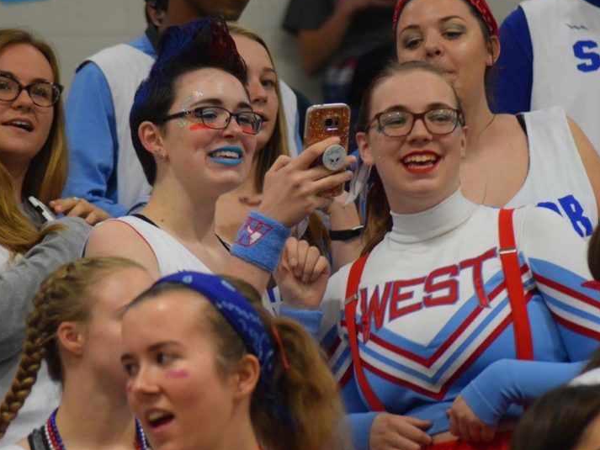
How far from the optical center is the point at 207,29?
24.8ft

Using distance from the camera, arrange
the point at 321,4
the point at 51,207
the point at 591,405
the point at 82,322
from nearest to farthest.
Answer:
1. the point at 591,405
2. the point at 82,322
3. the point at 51,207
4. the point at 321,4

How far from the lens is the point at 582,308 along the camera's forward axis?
254 inches

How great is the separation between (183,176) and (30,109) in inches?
40.8

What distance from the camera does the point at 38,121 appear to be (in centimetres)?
811

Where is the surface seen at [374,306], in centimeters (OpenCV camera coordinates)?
(18, 20, 681)

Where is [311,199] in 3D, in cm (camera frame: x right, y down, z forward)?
(3, -6, 687)

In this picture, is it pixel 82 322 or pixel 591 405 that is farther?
pixel 82 322

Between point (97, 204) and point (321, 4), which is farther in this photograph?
point (321, 4)

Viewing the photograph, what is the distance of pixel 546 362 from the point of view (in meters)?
6.38

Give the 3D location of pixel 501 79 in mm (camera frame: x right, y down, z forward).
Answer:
(656, -473, 9155)

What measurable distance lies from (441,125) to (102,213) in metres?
1.45

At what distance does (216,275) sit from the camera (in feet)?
19.5

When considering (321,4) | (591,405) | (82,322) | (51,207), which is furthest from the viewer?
(321,4)

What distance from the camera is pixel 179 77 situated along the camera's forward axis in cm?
738

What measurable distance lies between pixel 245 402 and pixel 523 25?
12.4 feet

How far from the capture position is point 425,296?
262 inches

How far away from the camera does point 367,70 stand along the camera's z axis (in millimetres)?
11070

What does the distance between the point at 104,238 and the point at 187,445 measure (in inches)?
59.8

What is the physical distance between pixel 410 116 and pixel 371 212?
1.94 ft

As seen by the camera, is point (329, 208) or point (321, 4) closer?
point (329, 208)

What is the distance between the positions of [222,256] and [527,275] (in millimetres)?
993

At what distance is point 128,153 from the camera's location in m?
8.95
